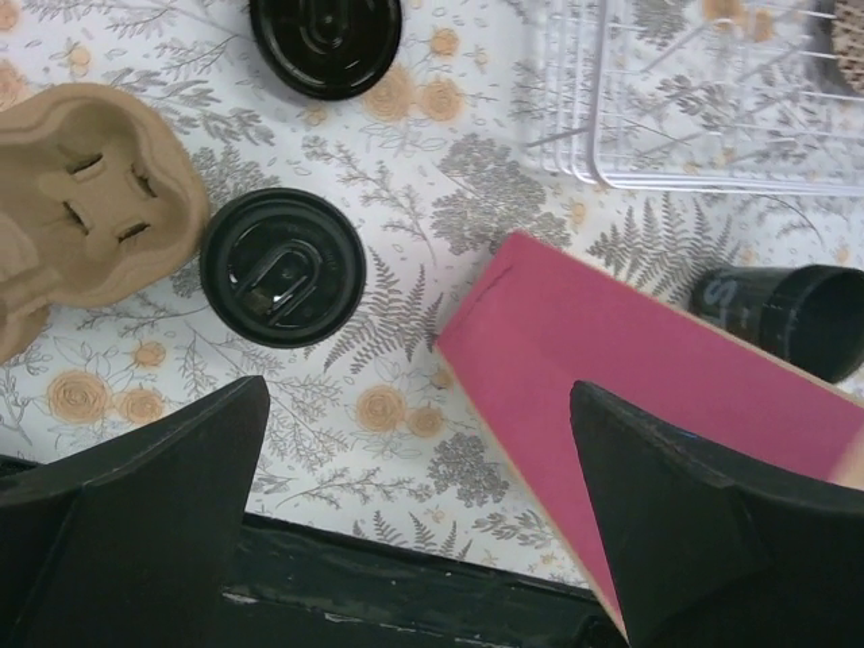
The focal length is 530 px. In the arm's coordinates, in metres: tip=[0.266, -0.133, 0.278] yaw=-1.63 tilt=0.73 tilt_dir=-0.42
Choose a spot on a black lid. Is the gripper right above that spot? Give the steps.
Black lid: at (284, 262)
Going straight down, the gripper lands at: (336, 308)
Gap right in the picture ≈ -0.028 m
Gap up in the picture ≈ 0.025 m
Picture right, in the arm's axes = (cos(yaw), sin(yaw)) = (cos(-1.63), sin(-1.63)) = (-0.059, -0.998)
Picture up, in the arm's axes = (-sin(yaw), cos(yaw)) = (0.998, -0.059)
Move = gap right * picture right + gap up * picture up = -0.028 * (-0.059, -0.998) + 0.025 * (0.998, -0.059) = (0.027, 0.026) m
Target = tip + move = (0.266, -0.133) + (0.027, 0.026) = (0.293, -0.107) m
Distance to move = sqrt(0.027^2 + 0.026^2) = 0.037 m
Lined up (within 0.02 m)? 0.037 >= 0.02, so no
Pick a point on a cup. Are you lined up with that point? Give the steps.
Cup: at (824, 303)
Going straight down, the gripper lands at: (336, 308)
Gap right in the picture ≈ 0.370 m
Gap up in the picture ≈ -0.011 m
Picture right, in the arm's axes = (cos(yaw), sin(yaw)) = (cos(-1.63), sin(-1.63)) = (-0.059, -0.998)
Picture up, in the arm's axes = (-sin(yaw), cos(yaw)) = (0.998, -0.059)
Move = gap right * picture right + gap up * picture up = 0.370 * (-0.059, -0.998) + (-0.011) * (0.998, -0.059) = (-0.033, -0.369) m
Target = tip + move = (0.266, -0.133) + (-0.033, -0.369) = (0.233, -0.502) m
Distance to move = sqrt((-0.033)^2 + (-0.369)^2) = 0.370 m
Lined up (within 0.02 m)? 0.370 >= 0.02, so no
